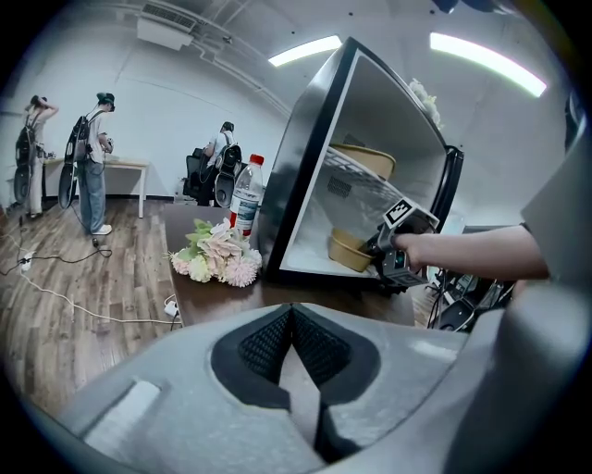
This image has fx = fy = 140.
Need depth of the point at (x=245, y=118) from the camera. In centimeters, please.
Answer: 237.1 cm
In this picture, how far from the camera is the point at (x=171, y=262) in centimeters?
Answer: 20.2 cm
I'd like the distance from the camera to the bench at (x=251, y=297). In centimeters, please.
Answer: 21.4 cm
I'm checking: the point at (x=299, y=121) further than 35 cm from the camera?
Answer: no
camera to the point at (x=312, y=153) distance pls
In centimeters, please.
Answer: 17.6 cm
What's the range from the camera to the point at (x=370, y=293) in centimeters?
Answer: 34.3 cm
Distance of the point at (x=283, y=112) from the lens in centimeters?
Answer: 266.5 cm
